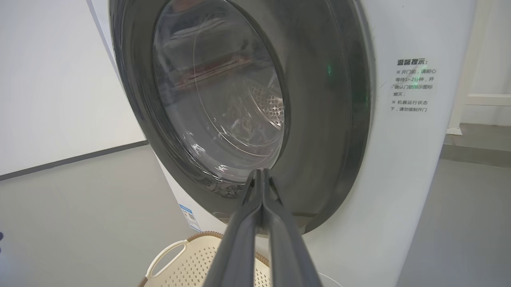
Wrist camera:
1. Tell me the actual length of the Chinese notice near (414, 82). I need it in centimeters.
4.5
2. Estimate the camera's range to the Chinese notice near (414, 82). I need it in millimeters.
156
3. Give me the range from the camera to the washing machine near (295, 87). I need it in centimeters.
18.6
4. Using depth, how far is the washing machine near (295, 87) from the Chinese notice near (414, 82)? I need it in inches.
3.8
